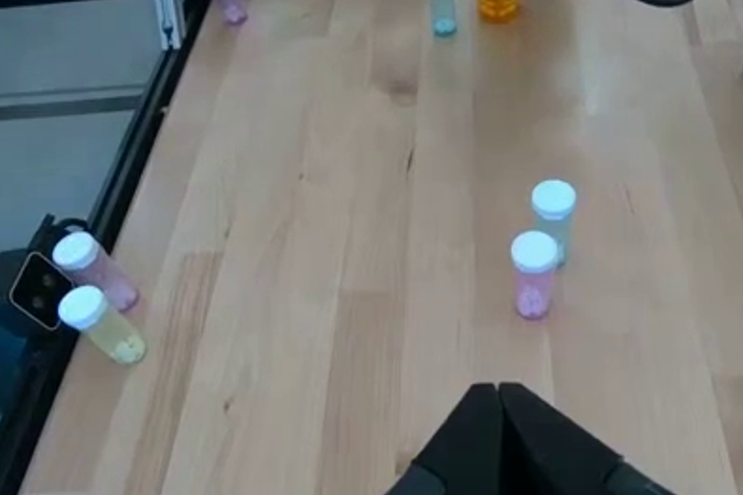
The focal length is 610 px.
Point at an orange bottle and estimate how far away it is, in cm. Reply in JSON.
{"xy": [505, 2], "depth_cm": 56.7}
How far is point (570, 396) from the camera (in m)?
0.365
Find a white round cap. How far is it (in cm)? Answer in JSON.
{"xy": [533, 247], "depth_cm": 35.4}
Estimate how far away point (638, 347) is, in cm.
37.7
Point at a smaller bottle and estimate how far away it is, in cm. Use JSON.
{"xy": [91, 313], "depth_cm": 36.5}
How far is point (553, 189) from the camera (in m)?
0.376
